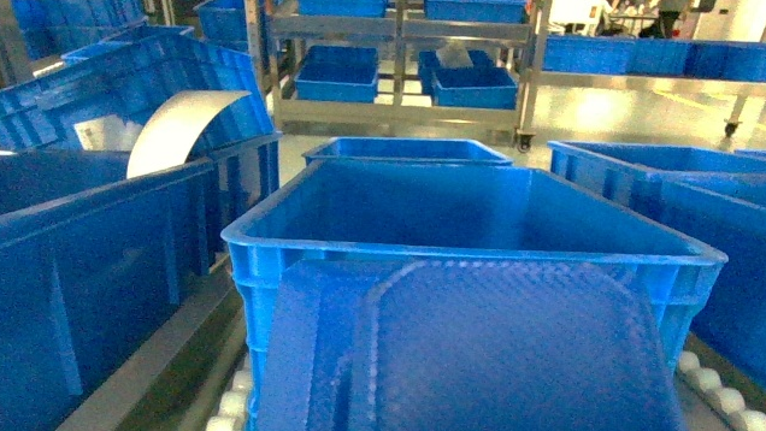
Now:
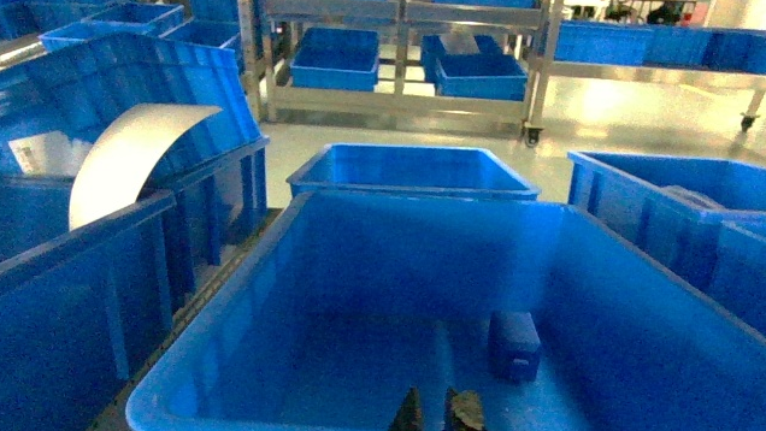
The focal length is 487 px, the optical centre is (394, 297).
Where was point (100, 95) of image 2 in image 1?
[150, 85]
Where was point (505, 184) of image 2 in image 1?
[486, 158]
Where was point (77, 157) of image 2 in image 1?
[130, 135]
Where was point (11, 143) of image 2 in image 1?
[75, 126]
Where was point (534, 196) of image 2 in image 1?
[509, 163]
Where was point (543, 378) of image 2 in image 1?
hidden
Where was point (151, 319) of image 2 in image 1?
[193, 263]
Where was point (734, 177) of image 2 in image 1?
[696, 161]
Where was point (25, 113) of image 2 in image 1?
[89, 100]
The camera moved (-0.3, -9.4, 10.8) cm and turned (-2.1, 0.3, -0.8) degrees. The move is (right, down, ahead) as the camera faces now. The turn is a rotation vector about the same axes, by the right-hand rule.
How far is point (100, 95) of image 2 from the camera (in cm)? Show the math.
Match in image 1: (150, 85)
Lens distortion: small
With the camera's turn undone = (150, 85) rotated by (2.1, -0.3, 0.8) degrees = (146, 59)
Parallax in x = 146 - 100 = 46 px
Pixels from centre = 146 - 394 = -248 px
Depth = (focal length * move right - pixels from centre * move ahead) / parallax = (487 * (-0.3) - (-248) * 10.8) / 46 = (-146.1 - (-2678.4)) / 46 = 2532.3 / 46 = 55.1 cm
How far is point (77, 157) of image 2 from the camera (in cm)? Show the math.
Match in image 1: (130, 135)
Lens distortion: small
With the camera's turn undone = (130, 135) rotated by (2.1, -0.3, 0.8) degrees = (126, 111)
Parallax in x = 126 - 77 = 49 px
Pixels from centre = 126 - 394 = -268 px
Depth = (focal length * move right - pixels from centre * move ahead) / parallax = (487 * (-0.3) - (-268) * 10.8) / 49 = (-146.1 - (-2894.4)) / 49 = 2748.3 / 49 = 56.1 cm
